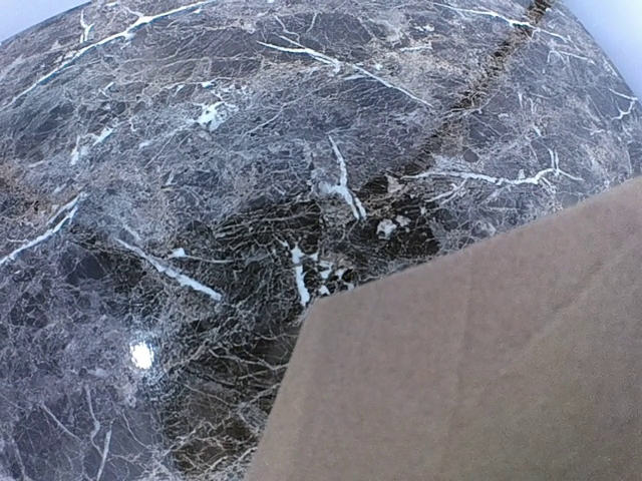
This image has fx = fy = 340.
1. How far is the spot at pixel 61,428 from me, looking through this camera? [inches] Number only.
6.7
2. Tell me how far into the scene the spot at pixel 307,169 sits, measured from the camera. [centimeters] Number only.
24.7
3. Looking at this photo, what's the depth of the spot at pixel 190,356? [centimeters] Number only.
20.0
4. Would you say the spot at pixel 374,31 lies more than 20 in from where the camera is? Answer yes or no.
No
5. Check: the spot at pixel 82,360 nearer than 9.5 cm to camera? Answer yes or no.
No
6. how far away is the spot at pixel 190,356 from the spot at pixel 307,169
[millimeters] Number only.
152
